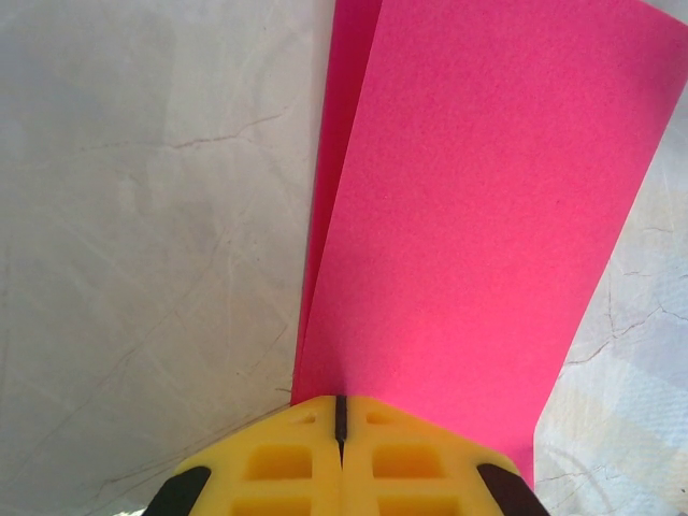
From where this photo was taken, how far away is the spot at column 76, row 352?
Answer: I'd say 6.1 centimetres.
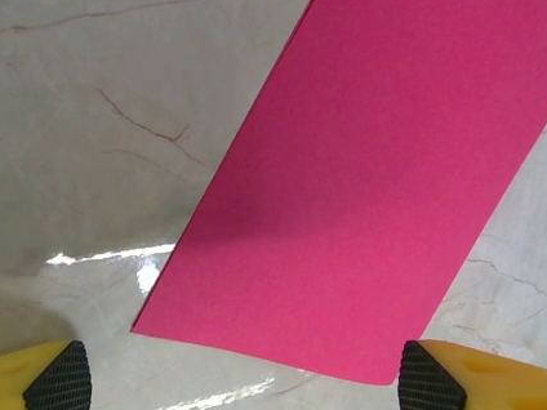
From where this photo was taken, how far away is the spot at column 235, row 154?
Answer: I'd say 9.7 centimetres.
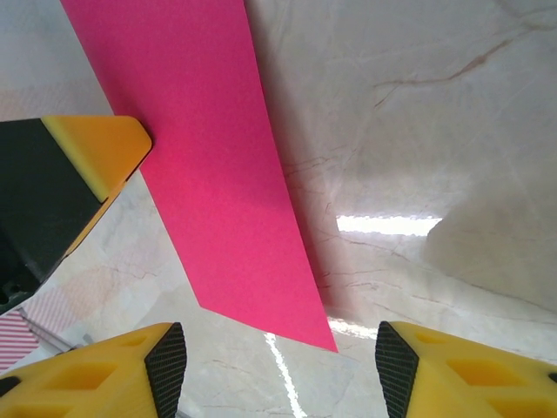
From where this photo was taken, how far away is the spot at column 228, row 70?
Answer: I'd say 11.3 centimetres.
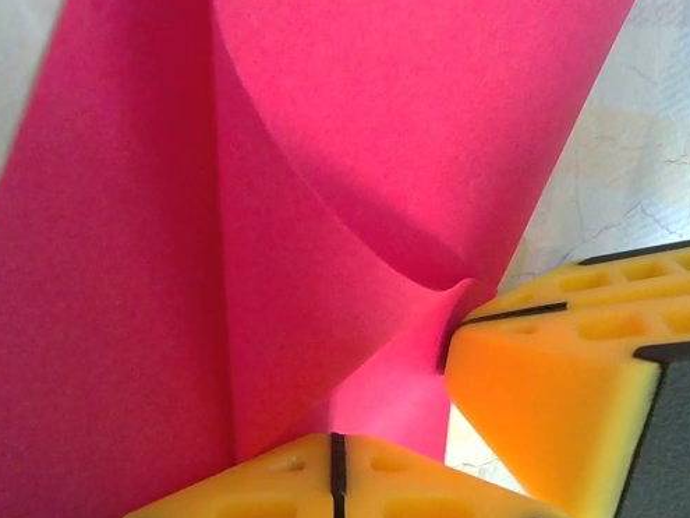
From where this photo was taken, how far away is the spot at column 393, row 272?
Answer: I'd say 8.9 centimetres.
